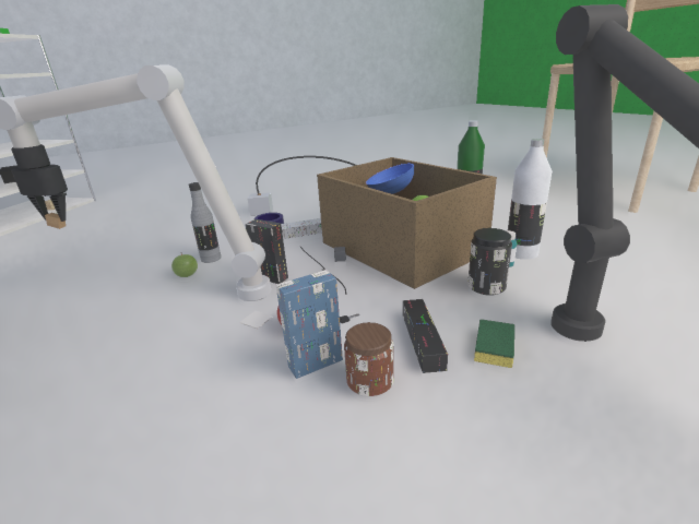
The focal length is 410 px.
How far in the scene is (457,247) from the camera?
1051 millimetres

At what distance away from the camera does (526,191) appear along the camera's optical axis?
1032 mm

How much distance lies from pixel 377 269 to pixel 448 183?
1.104 ft

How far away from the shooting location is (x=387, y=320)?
88.4 centimetres

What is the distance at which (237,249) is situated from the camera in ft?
3.094

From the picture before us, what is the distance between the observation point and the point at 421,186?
127.1 cm

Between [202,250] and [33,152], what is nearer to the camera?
[33,152]

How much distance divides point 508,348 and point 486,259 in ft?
0.797

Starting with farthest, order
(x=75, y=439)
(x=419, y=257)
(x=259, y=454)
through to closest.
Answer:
(x=419, y=257) > (x=75, y=439) > (x=259, y=454)

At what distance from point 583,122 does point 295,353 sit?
631 mm

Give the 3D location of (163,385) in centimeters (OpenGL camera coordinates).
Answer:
(-33.8, -22.5, -73.7)

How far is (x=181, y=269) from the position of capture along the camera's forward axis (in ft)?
3.572

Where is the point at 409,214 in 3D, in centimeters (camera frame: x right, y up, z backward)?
(13.6, 10.9, -93.0)

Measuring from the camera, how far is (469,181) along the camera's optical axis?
1.121 metres

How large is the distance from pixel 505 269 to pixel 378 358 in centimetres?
43.7

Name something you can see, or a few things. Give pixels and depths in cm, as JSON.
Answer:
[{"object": "sponge", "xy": [495, 343], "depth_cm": 74.8}, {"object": "box", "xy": [425, 336], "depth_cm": 75.9}, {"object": "bottle", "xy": [530, 200], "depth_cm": 103.8}, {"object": "jar", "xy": [489, 261], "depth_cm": 91.0}]

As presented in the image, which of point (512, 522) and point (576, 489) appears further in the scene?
point (576, 489)

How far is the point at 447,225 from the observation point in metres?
0.996
